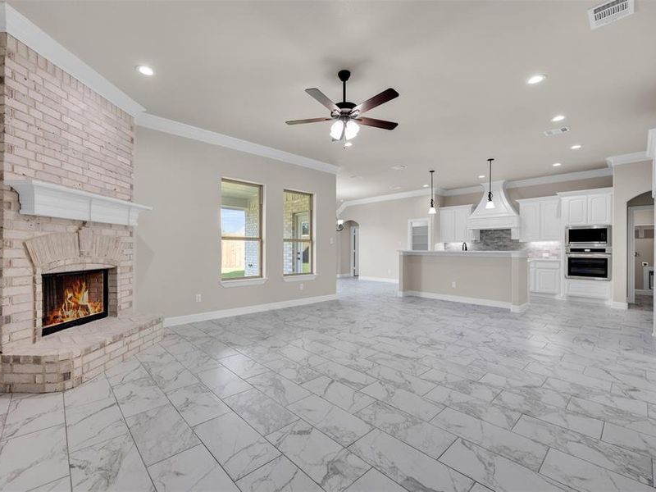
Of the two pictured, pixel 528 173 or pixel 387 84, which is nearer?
pixel 387 84

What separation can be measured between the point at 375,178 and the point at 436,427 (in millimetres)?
6690

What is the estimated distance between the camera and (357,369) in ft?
9.49

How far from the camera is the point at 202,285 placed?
15.2 feet

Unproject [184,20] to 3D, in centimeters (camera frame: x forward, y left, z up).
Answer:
(236, 113, 178)

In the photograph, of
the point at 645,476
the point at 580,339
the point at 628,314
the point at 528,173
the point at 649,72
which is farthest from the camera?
the point at 528,173

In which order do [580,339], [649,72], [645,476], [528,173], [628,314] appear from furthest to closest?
[528,173] > [628,314] > [580,339] > [649,72] > [645,476]

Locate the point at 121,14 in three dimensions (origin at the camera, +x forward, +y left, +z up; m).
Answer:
(2.29, 1.60, 1.79)

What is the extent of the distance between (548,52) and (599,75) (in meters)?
0.89

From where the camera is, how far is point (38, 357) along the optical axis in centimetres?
231

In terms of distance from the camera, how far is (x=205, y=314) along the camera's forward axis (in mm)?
4661

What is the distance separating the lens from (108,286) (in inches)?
140

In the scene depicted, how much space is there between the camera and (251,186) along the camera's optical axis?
5.48m

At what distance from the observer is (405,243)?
32.6 ft

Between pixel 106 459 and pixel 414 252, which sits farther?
pixel 414 252

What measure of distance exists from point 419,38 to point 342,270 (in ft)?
32.8

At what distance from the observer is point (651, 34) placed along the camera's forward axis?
2.63 meters

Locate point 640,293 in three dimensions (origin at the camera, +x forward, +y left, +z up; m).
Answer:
(7.89, -7.81, -1.18)

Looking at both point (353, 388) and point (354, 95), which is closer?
point (353, 388)

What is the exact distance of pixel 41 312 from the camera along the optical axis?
2.60 metres

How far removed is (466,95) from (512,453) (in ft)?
11.6

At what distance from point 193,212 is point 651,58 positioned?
5.48m

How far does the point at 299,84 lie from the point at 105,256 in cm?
290
